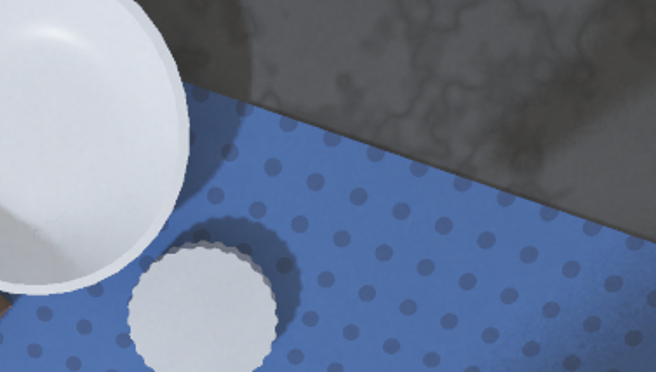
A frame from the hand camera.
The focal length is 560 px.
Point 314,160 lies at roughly 18 centimetres from the camera.
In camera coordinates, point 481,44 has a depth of 19 centimetres.
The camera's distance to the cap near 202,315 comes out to 17 centimetres.
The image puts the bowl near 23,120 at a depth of 17 centimetres.
